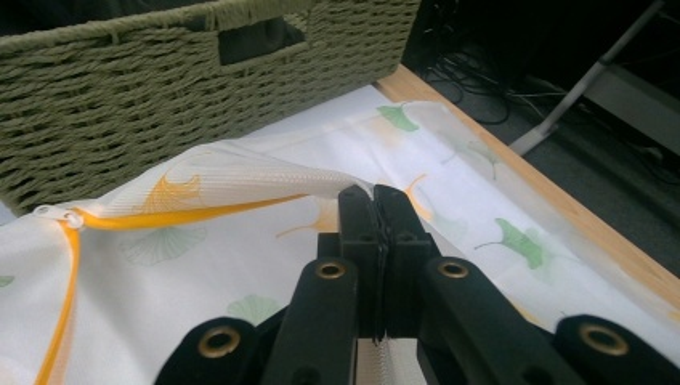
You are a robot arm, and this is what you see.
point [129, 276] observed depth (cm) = 23.0
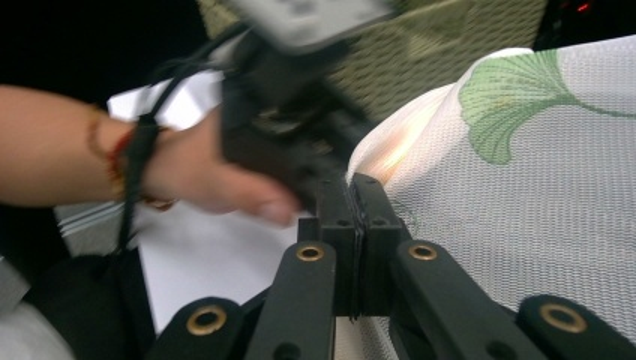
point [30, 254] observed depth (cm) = 37.3
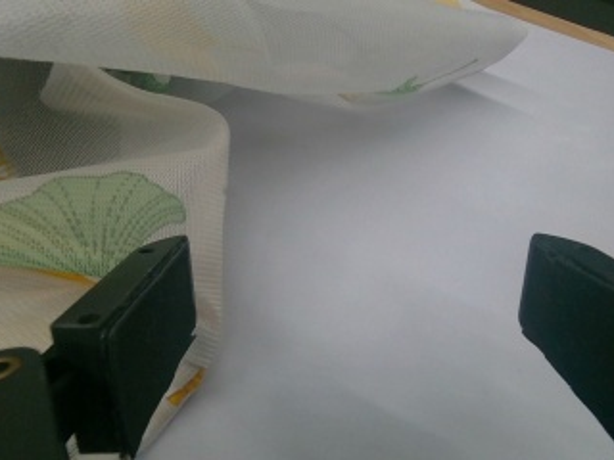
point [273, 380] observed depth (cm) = 13.7
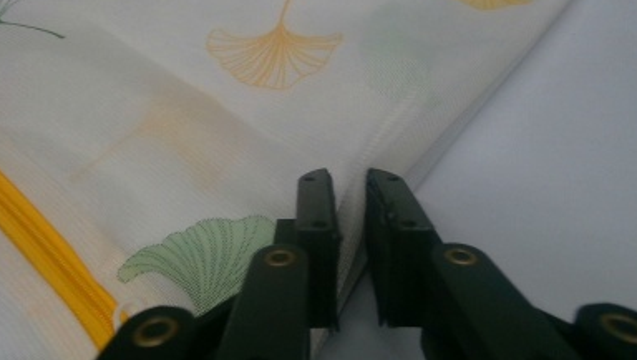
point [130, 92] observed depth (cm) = 17.1
